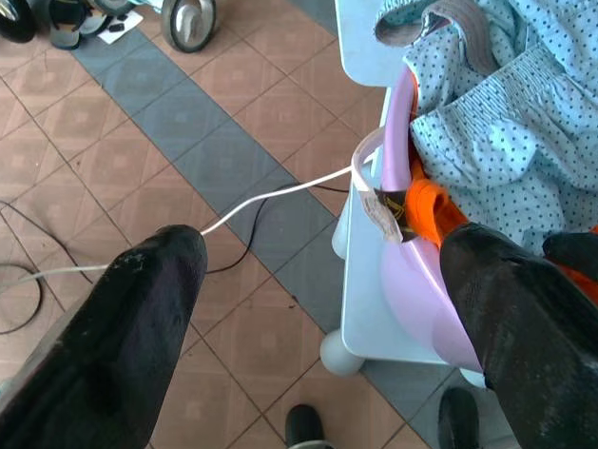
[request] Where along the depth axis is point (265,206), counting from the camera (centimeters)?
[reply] Estimated at 90.8 centimeters.
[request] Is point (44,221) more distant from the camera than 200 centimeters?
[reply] nope
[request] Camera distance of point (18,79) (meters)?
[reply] Somewhere near 1.054 meters.
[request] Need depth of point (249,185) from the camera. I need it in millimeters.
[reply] It's about 928 millimeters away.
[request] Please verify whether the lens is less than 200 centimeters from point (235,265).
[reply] yep
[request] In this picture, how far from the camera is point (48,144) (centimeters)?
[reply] It's 98.7 centimeters away.
